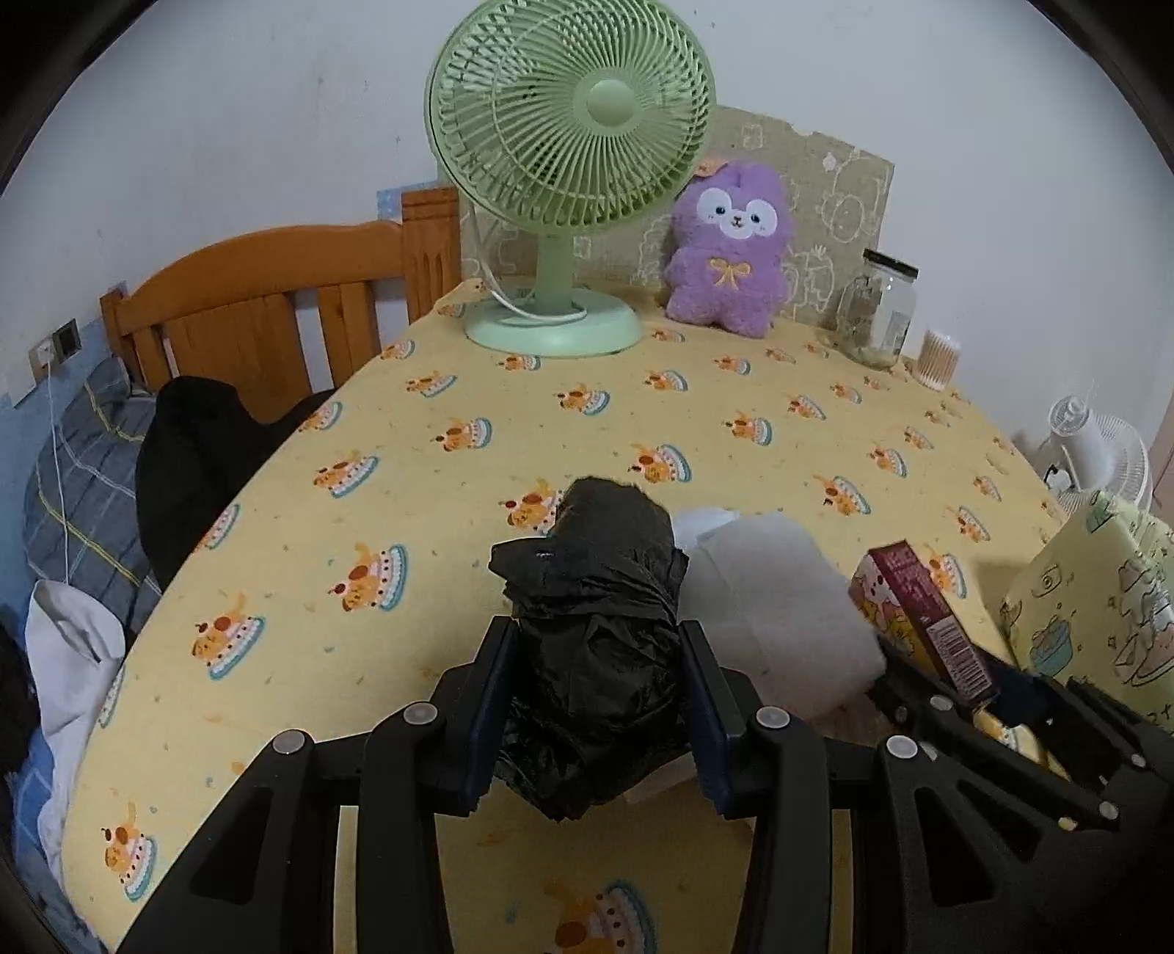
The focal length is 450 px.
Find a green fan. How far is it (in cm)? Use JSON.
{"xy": [564, 150], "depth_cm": 21.8}
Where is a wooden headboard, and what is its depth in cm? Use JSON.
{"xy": [242, 332], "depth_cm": 56.1}
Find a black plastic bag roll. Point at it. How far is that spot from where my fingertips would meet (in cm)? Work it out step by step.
Where the fingertips would meet: pixel (590, 630), depth ≈ 13.1 cm
Black plastic bag roll: pixel (596, 713), depth ≈ 9.2 cm
Ahead = object depth - fingertip depth = 9.2 - 13.1 = -3.9 cm
Right of the fingertips ≈ 0.1 cm
Down from the fingertips ≈ 0.9 cm
Distance = √(ahead² + right² + down²) = √((-3.9)² + 0.1² + 0.9²) = 4.0 cm
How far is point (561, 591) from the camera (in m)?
0.10
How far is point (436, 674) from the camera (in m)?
0.15
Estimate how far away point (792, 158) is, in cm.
39.0
